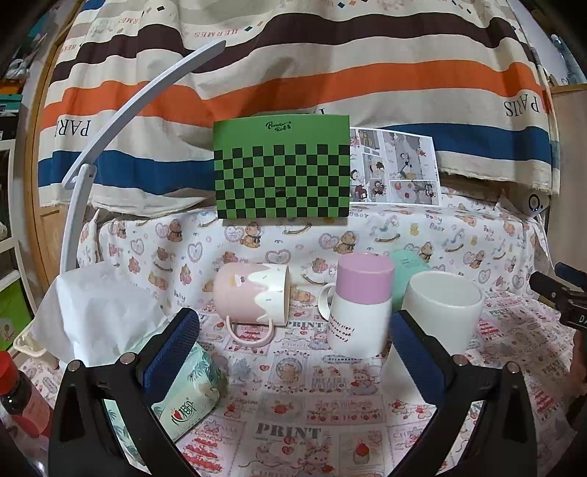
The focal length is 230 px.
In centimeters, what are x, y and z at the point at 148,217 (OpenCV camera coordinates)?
(-24.1, -4.7, 32.2)

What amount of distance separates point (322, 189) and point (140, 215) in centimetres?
30.4

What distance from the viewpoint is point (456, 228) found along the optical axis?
0.965 feet

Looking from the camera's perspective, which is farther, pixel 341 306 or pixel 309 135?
pixel 309 135

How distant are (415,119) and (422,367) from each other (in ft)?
1.618

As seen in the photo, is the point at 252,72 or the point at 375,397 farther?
the point at 252,72

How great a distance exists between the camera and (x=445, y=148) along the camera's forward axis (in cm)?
36.6

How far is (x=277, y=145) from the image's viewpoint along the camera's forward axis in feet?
0.845

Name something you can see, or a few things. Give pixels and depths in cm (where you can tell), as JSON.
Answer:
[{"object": "red-capped bottle", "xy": [18, 400]}, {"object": "tissue pack", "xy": [191, 389], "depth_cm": 14.4}, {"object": "plain white cup", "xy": [440, 312], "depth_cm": 13.3}, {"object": "green checkered box", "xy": [283, 169], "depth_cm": 26.7}, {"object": "comic sheet", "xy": [396, 169], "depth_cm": 38.5}, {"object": "pink-and-white mug", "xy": [253, 294], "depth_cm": 26.2}]

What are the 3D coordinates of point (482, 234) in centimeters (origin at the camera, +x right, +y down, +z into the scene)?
(33.5, -1.9, 29.1)

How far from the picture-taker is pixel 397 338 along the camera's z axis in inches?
3.75

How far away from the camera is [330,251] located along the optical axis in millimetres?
320

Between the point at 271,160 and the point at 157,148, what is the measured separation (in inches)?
8.14

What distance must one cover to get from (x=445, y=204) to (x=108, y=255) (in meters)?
0.690

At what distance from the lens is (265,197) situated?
0.281 meters

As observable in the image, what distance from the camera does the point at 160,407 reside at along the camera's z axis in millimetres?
117

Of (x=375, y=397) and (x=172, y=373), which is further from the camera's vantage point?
(x=375, y=397)

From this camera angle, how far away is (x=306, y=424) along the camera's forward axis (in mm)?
148
